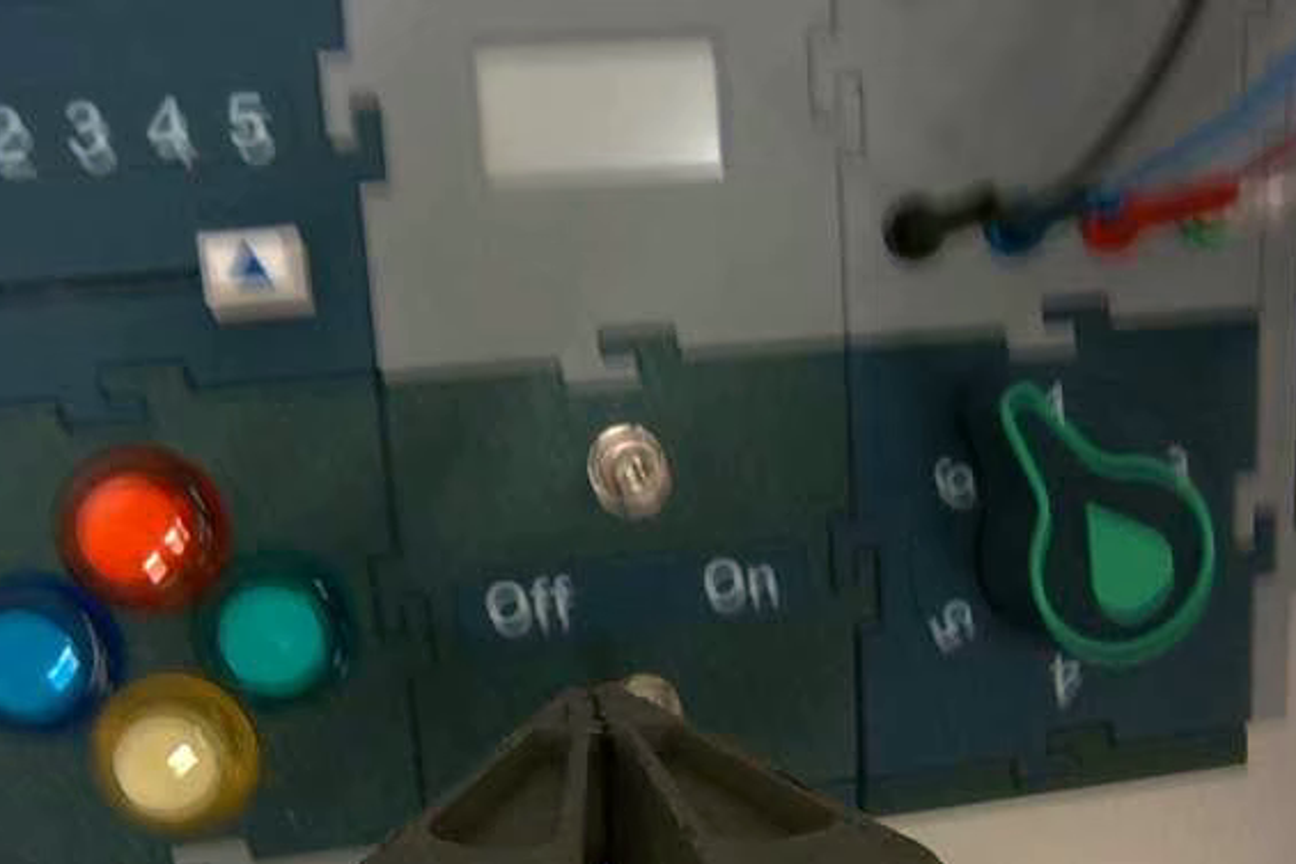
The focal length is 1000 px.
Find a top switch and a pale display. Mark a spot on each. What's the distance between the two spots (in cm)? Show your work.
Top switch: at (629, 468), depth ≈ 21.1 cm
Pale display: at (595, 108), depth ≈ 20.0 cm
Offset across the image ≈ 7.3 cm
Depth offset = 21.1 - 20.0 = 1.1 cm
Straight-line distance = sqrt(offset across the image^2 + depth offset^2) = sqrt(7.3^2 + 1.1^2) = 7.4 cm
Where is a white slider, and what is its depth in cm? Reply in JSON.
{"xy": [253, 269], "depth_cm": 18.2}
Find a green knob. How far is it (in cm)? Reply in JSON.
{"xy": [1118, 553], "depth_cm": 20.6}
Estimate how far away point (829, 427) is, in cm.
21.6
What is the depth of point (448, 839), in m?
0.09
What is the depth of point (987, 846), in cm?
33.1
